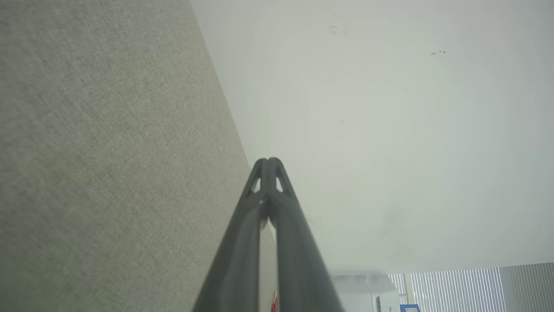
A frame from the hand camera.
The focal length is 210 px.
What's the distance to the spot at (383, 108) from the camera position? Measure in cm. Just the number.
61.9

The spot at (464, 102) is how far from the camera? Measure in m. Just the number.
0.588

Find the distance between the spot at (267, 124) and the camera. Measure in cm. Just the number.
66.8

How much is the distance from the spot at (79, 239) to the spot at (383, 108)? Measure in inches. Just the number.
26.8

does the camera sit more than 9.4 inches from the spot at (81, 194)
nope

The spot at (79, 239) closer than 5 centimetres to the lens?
nope

